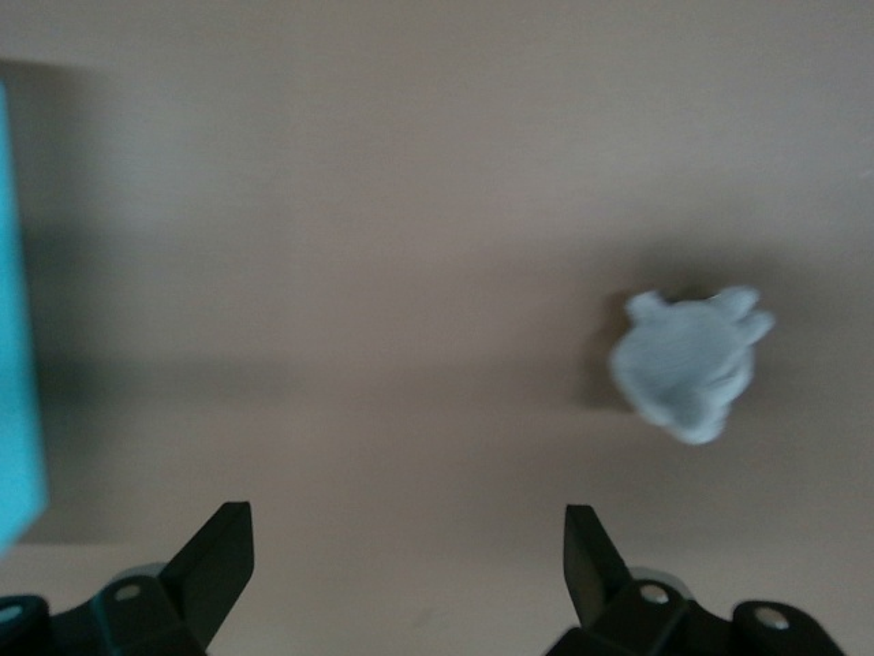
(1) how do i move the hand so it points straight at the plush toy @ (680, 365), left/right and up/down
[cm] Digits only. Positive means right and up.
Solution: (+17.4, +2.3)
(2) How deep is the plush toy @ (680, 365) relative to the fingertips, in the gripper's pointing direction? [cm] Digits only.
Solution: 19.9
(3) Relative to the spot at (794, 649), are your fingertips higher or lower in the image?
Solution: higher
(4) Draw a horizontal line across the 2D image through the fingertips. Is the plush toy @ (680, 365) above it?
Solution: yes
